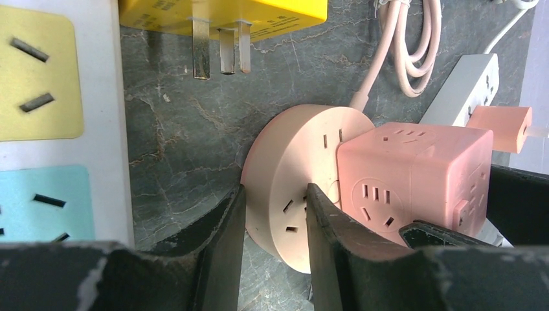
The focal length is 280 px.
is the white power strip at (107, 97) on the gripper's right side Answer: nope
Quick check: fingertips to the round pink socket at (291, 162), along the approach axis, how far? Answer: approx. 0.6 cm
